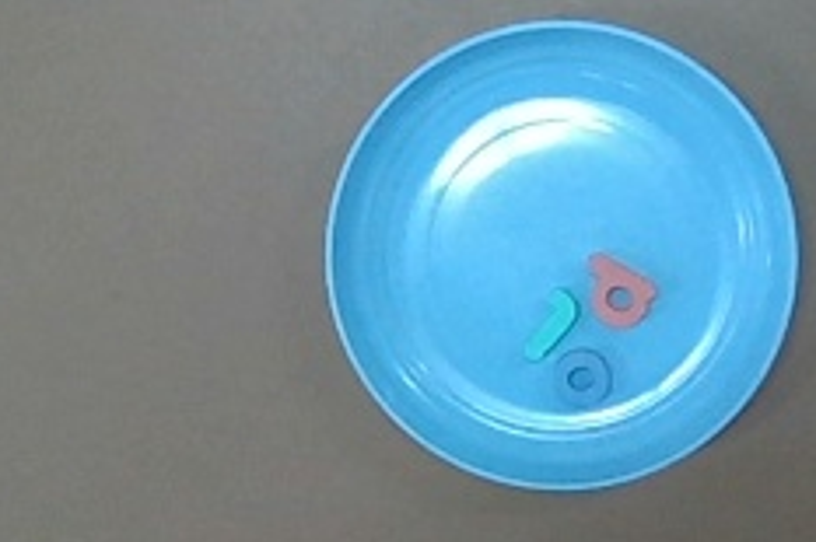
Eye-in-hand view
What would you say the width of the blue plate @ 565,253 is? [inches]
7.8
